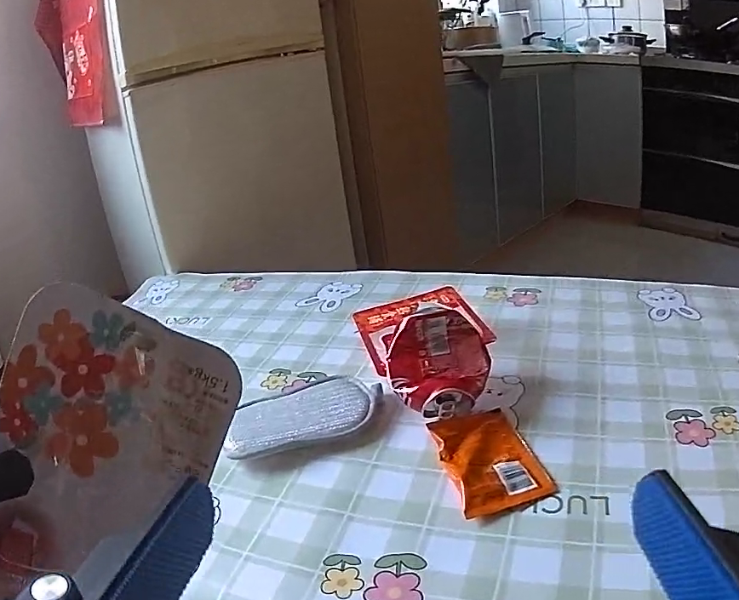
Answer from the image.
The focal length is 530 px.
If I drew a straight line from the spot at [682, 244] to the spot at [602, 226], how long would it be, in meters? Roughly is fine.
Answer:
0.38m
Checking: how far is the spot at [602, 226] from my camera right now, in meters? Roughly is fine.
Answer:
2.19m
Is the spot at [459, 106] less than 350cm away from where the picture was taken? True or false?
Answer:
true
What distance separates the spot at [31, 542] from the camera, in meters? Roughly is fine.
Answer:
0.17m
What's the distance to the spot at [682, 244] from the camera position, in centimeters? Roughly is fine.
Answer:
193cm
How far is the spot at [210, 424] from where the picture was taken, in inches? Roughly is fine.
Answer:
9in
